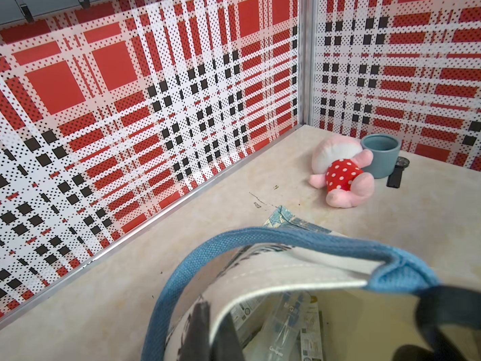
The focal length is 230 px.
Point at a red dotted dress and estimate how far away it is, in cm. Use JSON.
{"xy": [342, 171], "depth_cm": 48.7}
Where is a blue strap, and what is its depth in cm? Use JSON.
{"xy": [403, 274], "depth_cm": 9.6}
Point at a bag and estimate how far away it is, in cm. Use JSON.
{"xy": [313, 260], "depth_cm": 10.8}
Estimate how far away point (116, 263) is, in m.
0.54
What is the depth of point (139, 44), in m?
0.47
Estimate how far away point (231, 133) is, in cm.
71.2
